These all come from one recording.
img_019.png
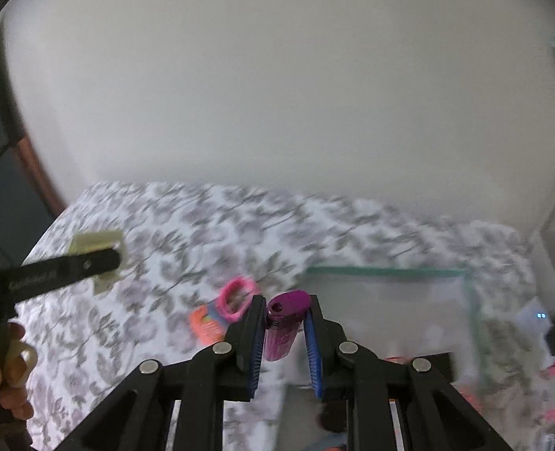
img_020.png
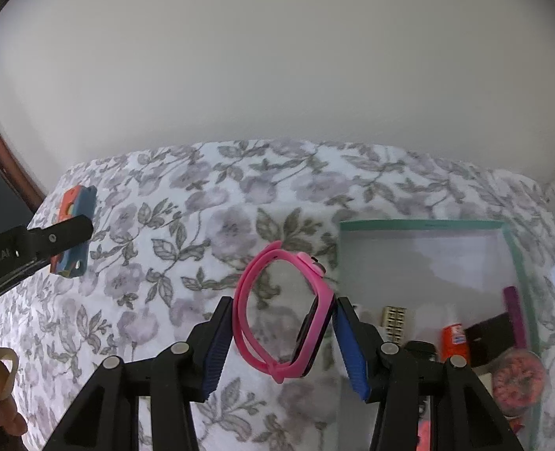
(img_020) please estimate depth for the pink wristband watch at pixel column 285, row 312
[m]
Roughly 0.227 m from the viewpoint.
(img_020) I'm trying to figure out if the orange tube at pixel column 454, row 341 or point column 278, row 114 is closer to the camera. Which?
Going with the orange tube at pixel column 454, row 341.
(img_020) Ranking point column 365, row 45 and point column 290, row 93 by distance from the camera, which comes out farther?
Point column 290, row 93 is farther.
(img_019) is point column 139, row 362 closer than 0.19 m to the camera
No
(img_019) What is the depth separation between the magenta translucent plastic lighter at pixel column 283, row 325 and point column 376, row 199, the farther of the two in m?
Around 0.324 m deeper.
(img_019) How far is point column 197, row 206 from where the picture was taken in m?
Roughly 0.479 m from the viewpoint.
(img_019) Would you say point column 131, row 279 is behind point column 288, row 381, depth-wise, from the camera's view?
Yes
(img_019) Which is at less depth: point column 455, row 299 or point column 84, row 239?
Looks like point column 84, row 239.
